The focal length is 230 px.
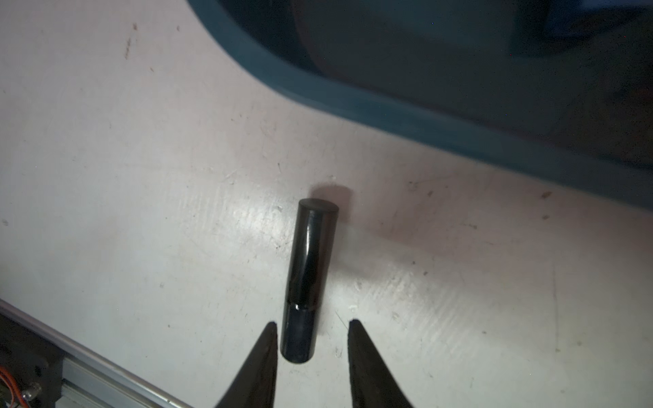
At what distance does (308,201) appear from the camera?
117mm

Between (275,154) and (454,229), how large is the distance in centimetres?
9.7

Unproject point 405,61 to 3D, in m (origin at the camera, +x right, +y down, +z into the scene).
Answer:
(0.039, -0.059, 0.102)

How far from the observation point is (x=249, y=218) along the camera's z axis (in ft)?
0.44

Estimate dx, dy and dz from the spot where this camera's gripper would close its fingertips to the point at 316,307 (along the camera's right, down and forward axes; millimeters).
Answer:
(-2, 0, 25)

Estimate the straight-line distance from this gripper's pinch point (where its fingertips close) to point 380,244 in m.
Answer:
0.05

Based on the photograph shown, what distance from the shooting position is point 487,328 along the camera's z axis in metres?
0.12

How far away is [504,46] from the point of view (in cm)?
9.5

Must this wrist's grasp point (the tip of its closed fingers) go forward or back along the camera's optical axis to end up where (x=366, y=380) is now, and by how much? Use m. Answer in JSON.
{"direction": "back", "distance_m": 0.026}

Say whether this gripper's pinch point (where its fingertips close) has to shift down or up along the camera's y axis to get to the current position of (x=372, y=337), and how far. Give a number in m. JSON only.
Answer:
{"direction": "down", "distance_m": 0.022}

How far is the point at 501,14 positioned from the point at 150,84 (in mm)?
173

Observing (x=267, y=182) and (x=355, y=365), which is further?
(x=267, y=182)

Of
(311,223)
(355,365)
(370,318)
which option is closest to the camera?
(355,365)

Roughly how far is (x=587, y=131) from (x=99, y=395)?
1.189 feet

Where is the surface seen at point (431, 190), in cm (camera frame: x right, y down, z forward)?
(5.4, -0.6, 11.0)

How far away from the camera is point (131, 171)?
14.2 centimetres

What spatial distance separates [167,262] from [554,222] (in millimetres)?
213

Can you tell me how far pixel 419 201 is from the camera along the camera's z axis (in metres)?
0.11

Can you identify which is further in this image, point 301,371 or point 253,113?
point 301,371

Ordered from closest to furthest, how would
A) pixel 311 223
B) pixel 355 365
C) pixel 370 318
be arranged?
pixel 355 365, pixel 311 223, pixel 370 318

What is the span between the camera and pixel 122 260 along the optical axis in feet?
0.52

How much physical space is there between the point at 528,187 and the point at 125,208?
22.4 cm

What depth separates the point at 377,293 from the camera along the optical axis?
12.7cm

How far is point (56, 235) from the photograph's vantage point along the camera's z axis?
0.17 metres

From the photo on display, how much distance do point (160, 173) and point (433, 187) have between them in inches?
6.07

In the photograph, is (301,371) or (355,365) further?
(301,371)

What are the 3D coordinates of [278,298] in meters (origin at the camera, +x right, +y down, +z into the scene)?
(-0.025, 0.054, 0.141)
